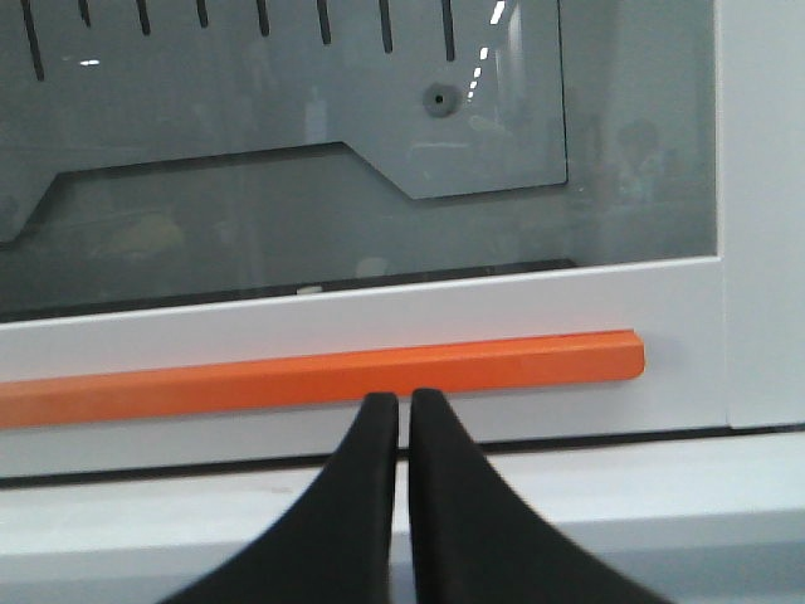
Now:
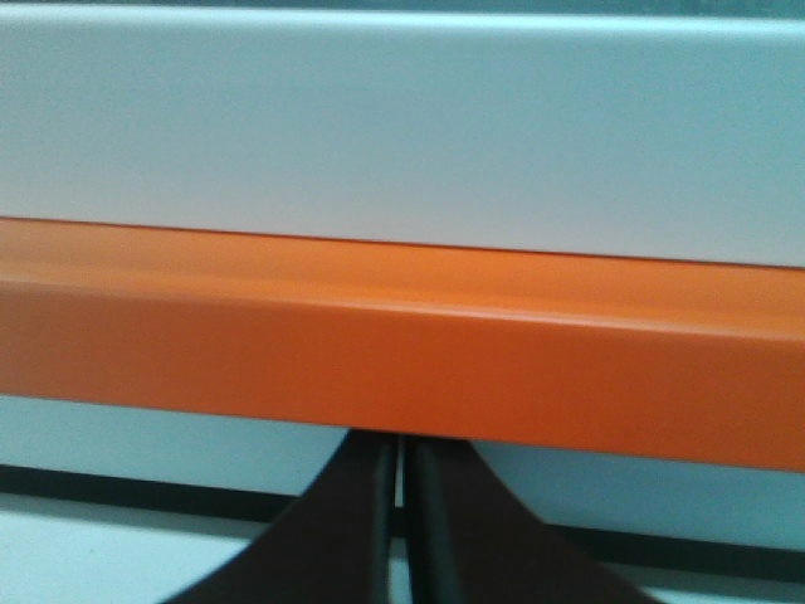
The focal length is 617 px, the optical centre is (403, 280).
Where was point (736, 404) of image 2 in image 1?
[450, 360]
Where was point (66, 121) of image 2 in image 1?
[267, 311]
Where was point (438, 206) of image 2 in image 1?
[375, 323]
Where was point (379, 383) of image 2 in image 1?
[363, 369]
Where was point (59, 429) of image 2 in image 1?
[246, 425]
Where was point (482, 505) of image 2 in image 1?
on the gripper
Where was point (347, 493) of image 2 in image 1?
on the gripper
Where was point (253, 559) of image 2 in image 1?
on the gripper
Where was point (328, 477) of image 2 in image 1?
on the gripper
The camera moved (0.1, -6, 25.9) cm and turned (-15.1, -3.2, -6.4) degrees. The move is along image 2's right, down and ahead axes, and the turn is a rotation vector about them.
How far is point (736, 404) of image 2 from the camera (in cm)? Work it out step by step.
In image 1: (450, 360)
Lens distortion: small
With the camera's turn undone = (450, 360) rotated by (15.1, 3.2, 6.4) degrees = (485, 203)
Parallax in x = 485 - 736 = -251 px
Pixels from centre = 485 - 403 = 82 px
Depth = (focal length * move right - pixels from centre * move ahead) / parallax = (617 * 0.1 - 82 * 25.9) / (-251) = (61.7 - 2123.8) / (-251) = -2062.1 / (-251) = 8.2 cm
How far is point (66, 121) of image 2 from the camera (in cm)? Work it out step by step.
In image 1: (267, 311)
Lens distortion: small
With the camera's turn undone = (267, 311) rotated by (15.1, 3.2, 6.4) degrees = (307, 133)
Parallax in x = 307 - 66 = 241 px
Pixels from centre = 307 - 403 = -96 px
Depth = (focal length * move right - pixels from centre * move ahead) / parallax = (617 * 0.1 - (-96) * 25.9) / 241 = (61.7 - (-2486.4)) / 241 = 2548.1 / 241 = 10.6 cm
